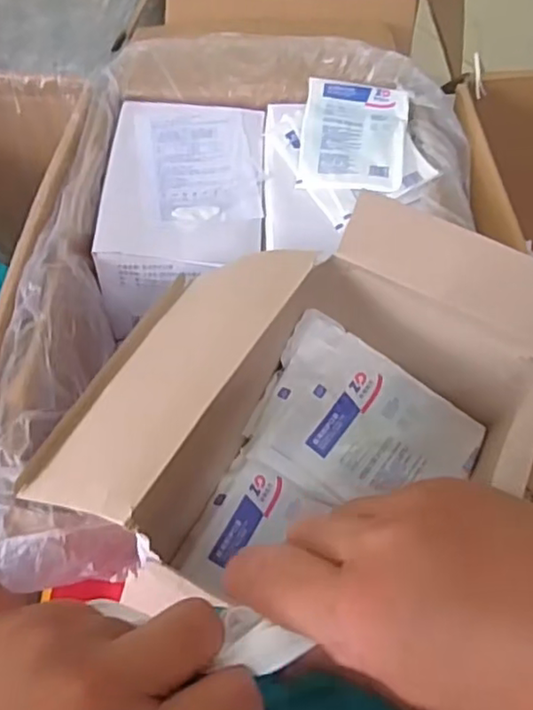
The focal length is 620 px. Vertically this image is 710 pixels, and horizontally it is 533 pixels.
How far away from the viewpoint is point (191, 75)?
81.4cm

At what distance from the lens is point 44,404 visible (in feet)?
1.94

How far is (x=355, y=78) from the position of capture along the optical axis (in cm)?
80.5

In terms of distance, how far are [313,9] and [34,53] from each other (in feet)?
2.17

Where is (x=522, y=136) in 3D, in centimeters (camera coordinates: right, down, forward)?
(51.8, -44.3, 121.9)

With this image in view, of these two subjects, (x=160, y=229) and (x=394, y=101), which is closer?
(x=160, y=229)

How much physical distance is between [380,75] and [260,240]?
0.942 ft

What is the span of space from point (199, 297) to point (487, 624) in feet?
1.44

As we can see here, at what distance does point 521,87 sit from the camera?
1.16m

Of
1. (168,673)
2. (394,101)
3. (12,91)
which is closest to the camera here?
(168,673)

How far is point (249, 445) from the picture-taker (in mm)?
584

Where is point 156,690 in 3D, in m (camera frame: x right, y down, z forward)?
(-0.030, 0.092, 0.174)

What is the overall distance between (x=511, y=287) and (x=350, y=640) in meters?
0.33

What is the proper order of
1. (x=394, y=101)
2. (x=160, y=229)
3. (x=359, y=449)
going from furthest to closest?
(x=394, y=101)
(x=160, y=229)
(x=359, y=449)

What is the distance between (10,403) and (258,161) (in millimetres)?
426

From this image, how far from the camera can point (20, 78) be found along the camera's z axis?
87.6 centimetres

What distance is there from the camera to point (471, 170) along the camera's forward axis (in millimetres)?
774

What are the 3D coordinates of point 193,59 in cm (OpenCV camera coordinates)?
(-9.8, -39.8, 81.7)

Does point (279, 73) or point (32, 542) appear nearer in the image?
point (32, 542)

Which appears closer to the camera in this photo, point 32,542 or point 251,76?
point 32,542

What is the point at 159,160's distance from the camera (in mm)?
767

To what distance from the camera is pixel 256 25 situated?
3.223 ft

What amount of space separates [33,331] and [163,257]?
0.574 feet
